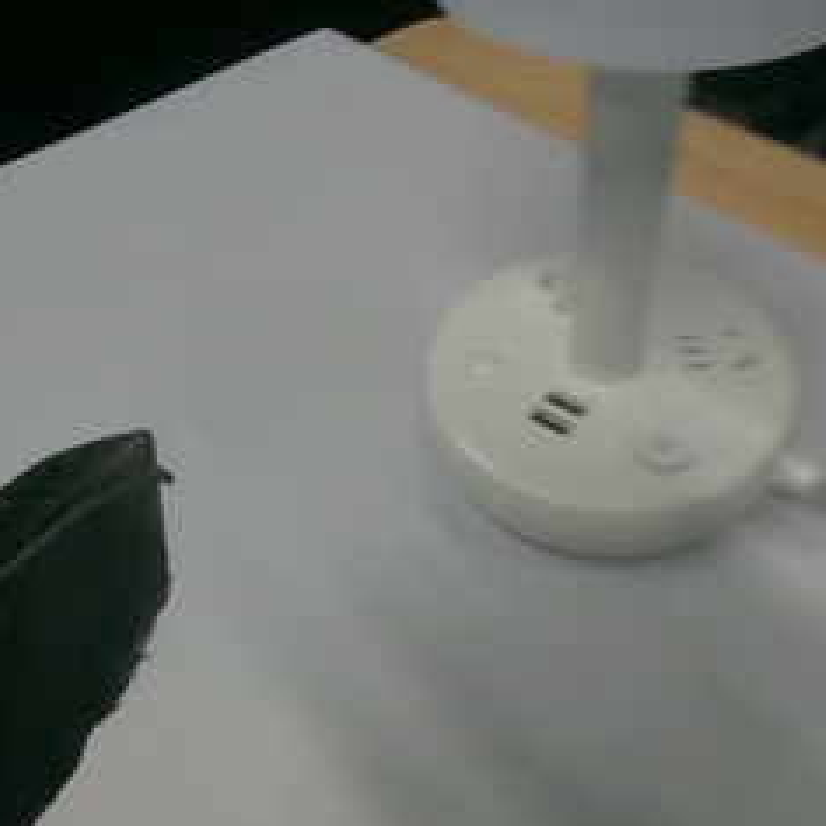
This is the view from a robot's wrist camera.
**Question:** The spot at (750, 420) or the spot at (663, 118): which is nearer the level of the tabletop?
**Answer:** The spot at (750, 420)

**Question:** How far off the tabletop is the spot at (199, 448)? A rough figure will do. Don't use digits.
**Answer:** Zero millimetres

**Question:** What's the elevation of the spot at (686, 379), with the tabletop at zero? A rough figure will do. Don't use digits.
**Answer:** Thirty-one millimetres

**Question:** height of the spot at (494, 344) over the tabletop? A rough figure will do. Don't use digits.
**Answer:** Thirty millimetres

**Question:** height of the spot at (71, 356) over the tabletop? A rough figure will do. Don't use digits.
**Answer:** Zero millimetres

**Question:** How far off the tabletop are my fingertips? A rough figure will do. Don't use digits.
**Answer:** One hundred fourteen millimetres

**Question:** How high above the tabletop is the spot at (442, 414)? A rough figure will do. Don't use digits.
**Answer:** Twenty-nine millimetres

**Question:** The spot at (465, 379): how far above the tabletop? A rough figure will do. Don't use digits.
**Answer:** Twenty-nine millimetres

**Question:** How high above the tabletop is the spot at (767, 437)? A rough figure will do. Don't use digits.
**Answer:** Thirty millimetres

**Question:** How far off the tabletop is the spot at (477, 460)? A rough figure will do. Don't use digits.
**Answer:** Twenty-eight millimetres

